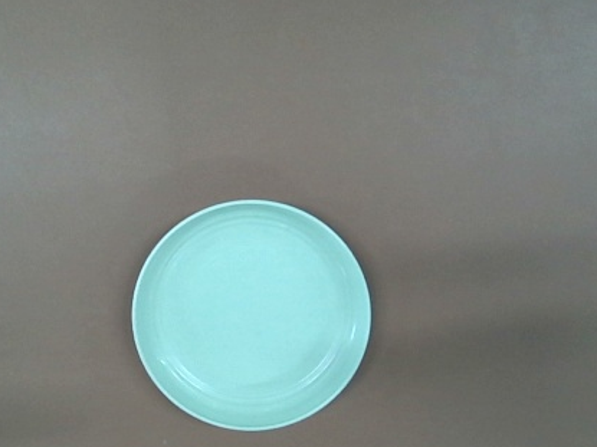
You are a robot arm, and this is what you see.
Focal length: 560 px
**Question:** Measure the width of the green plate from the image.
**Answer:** 19.9 centimetres.

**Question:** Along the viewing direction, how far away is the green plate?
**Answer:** 48.5 centimetres.

